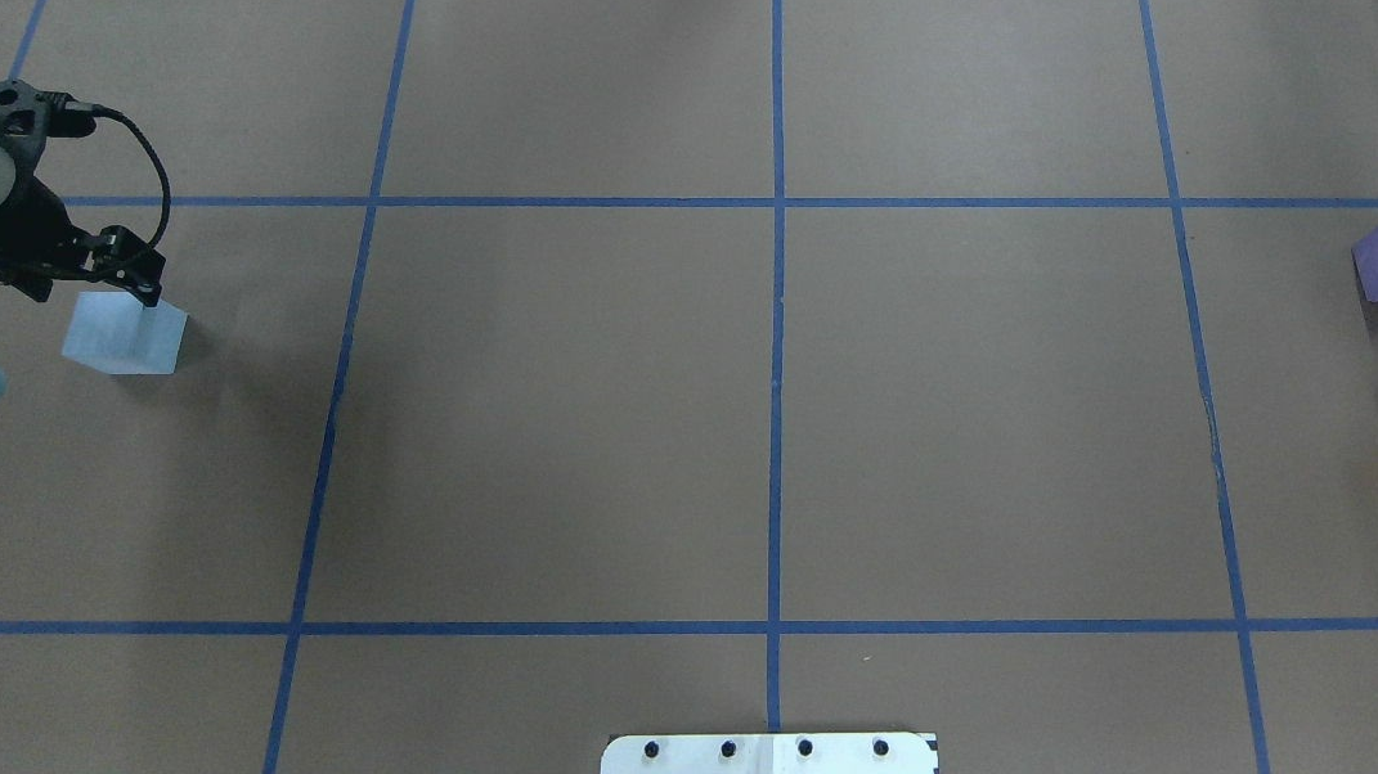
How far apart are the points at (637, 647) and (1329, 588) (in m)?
0.59
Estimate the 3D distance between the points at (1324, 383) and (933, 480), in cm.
38.0
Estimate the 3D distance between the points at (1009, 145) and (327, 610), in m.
0.77
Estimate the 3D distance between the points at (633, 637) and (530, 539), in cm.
12.5
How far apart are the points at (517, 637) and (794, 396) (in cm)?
31.2
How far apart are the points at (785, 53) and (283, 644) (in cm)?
72.5
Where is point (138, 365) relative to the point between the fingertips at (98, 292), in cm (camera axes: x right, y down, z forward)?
2.3, 6.5, 1.7
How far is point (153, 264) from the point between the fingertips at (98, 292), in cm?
8.9
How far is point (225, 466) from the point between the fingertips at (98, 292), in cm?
18.6
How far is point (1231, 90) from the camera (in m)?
0.95
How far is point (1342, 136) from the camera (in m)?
0.93
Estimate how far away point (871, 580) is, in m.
0.77
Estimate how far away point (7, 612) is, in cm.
74.7
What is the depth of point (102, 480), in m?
0.79
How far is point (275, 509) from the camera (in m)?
0.79
